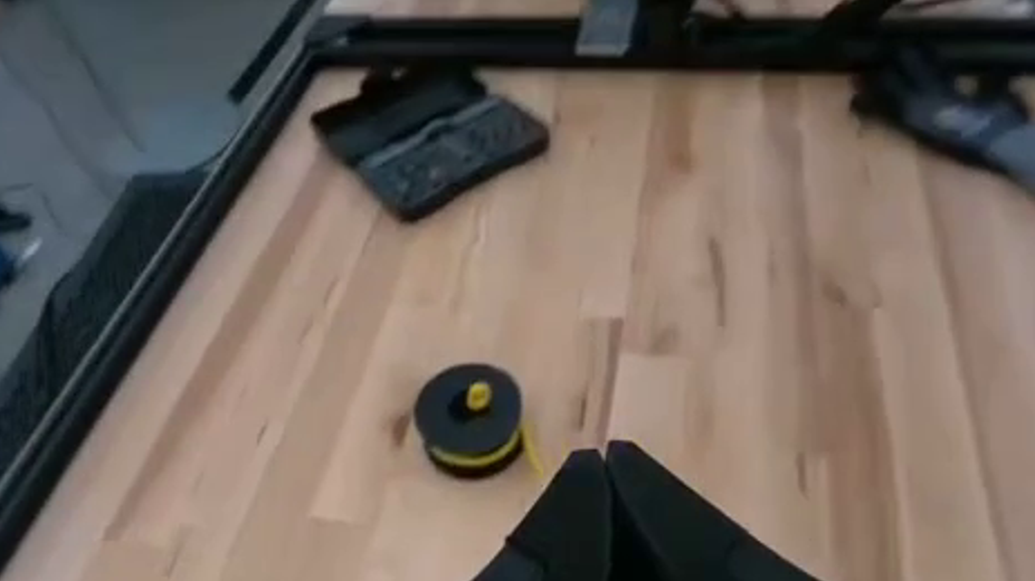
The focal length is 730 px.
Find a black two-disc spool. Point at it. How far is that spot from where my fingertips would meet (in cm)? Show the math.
Where the fingertips would meet: at (598, 486), depth ≈ 11.0 cm
Black two-disc spool: at (468, 401), depth ≈ 45.0 cm
Ahead = object depth - fingertip depth = 45.0 - 11.0 = 34.0 cm
Right of the fingertips ≈ -4.9 cm
Down from the fingertips ≈ 0.7 cm
Straight-line distance = √(ahead² + right² + down²) = √(34.0² + (-4.9)² + 0.7²) = 34.4 cm
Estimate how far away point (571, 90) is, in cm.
71.2
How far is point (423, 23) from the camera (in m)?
0.786
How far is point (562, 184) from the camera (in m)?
0.626
